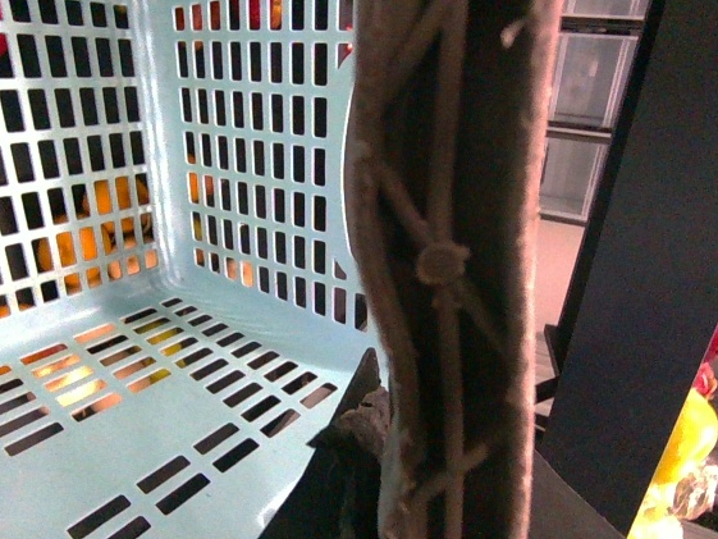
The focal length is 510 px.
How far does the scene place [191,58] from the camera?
11.94 inches

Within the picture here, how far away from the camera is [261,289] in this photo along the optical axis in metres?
0.342

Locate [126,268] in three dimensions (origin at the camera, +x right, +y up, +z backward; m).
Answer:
(-0.160, 0.001, -0.349)

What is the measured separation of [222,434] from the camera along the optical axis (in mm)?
261

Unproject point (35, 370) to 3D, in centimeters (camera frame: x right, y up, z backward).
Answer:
(-18.6, -5.8, -29.3)

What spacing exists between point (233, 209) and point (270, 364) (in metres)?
0.100

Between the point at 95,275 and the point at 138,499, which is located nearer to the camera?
the point at 138,499

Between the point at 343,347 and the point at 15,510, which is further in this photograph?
the point at 343,347

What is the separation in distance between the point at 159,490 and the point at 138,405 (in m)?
0.057

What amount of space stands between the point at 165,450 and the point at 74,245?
14.7cm

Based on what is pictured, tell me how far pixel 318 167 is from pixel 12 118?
16.5 cm

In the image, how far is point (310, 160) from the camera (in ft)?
0.929

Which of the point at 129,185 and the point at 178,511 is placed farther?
the point at 129,185

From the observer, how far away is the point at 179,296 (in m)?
0.363

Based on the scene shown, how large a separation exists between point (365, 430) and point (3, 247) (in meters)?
0.288

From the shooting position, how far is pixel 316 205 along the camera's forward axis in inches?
11.55

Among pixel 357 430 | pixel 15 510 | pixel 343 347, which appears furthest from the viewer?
pixel 343 347

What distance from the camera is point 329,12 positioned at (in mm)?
250

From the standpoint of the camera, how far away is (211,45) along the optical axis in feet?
0.961

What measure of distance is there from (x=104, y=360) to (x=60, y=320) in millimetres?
47

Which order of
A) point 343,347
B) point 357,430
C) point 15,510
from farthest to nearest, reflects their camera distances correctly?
point 343,347 → point 15,510 → point 357,430

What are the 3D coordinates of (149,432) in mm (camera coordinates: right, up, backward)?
(-107, -83, -261)

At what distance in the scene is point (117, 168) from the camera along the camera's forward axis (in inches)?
12.67
